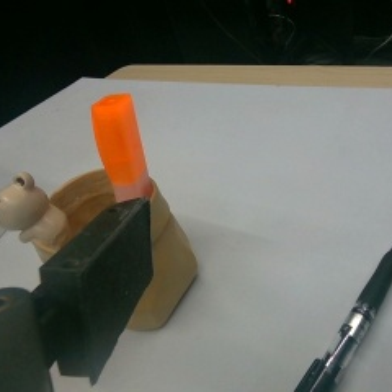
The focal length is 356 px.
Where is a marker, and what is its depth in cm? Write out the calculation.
Location: (118, 148)
Edges: (99, 153), (141, 143)
Size in pixels = sqrt((141 - 99)^2 + (153 - 143)^2) = 43 px
True size: about 2.0 cm
Depth = focal length * true size / size in pixels = 356 * 2.0 / 43 = 16.6 cm
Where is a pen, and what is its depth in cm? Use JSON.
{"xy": [363, 316], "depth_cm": 18.2}
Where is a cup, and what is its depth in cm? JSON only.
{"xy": [169, 263], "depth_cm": 20.2}
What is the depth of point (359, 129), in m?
0.32
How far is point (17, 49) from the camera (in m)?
1.19
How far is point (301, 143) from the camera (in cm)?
32.4
